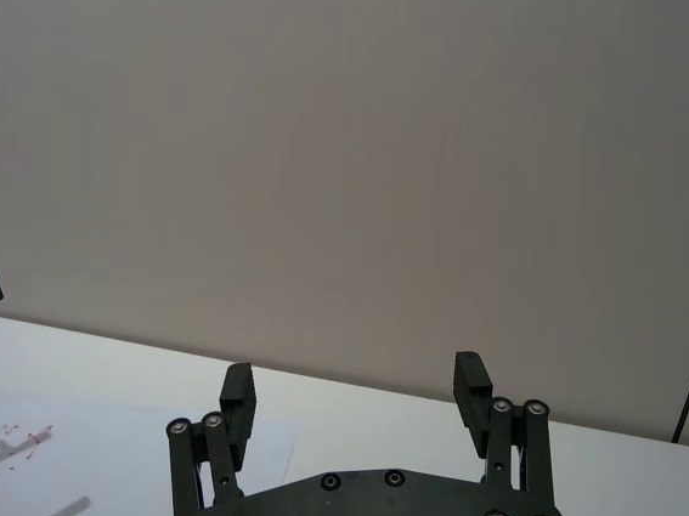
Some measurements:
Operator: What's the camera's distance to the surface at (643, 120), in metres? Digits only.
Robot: 0.327
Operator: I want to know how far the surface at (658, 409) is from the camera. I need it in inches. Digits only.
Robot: 16.2
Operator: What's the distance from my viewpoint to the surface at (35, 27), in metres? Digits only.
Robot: 0.394
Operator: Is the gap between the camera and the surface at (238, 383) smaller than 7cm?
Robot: no
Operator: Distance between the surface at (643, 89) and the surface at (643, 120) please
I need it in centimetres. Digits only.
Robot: 2.1
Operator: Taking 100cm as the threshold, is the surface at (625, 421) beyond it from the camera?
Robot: no
